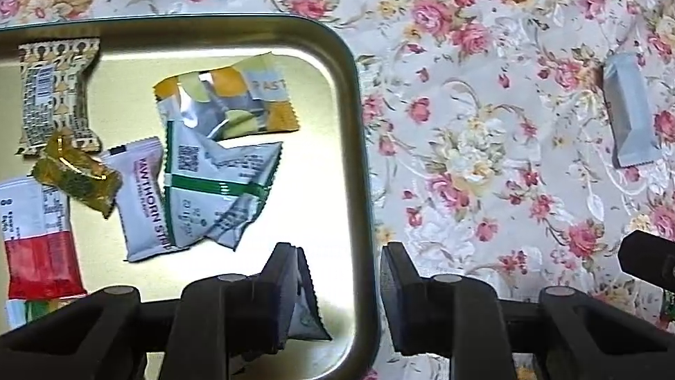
After rotating the image 360 degrees, is the packet at (240, 99) on the left or right of the gold-wrapped candy at (63, 168)? Format: JSON Answer: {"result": "right"}
If someone viewed this photo upside down, would the gold-wrapped candy at (63, 168) look higher than the packet at (240, 99) to them? Format: JSON Answer: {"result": "yes"}
If only the left half of the picture were kept, would the gold-wrapped candy at (63, 168) be cropped out? Format: JSON Answer: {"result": "no"}
